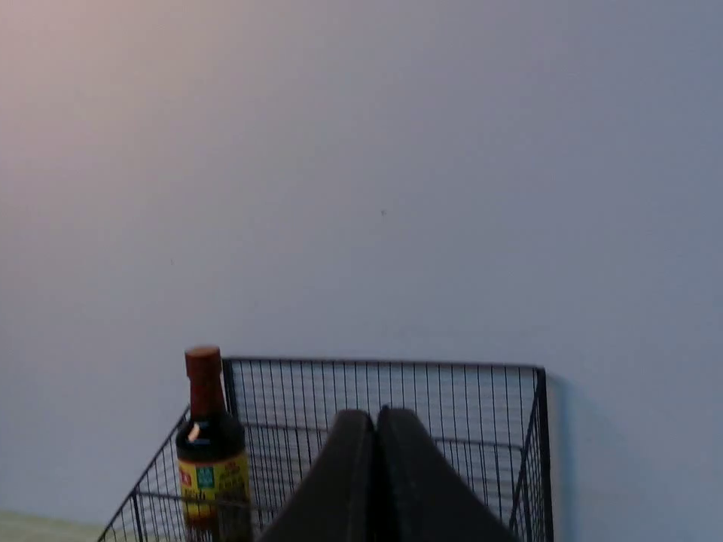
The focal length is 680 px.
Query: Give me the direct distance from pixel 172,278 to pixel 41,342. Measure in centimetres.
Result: about 23.2 cm
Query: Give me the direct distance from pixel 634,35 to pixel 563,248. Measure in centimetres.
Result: about 18.4 cm
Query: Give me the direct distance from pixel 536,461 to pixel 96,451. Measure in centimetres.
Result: about 56.3 cm
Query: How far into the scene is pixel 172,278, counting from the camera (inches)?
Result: about 31.0 in
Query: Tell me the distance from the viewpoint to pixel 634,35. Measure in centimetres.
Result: about 56.6 cm
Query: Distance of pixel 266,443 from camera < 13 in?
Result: nope
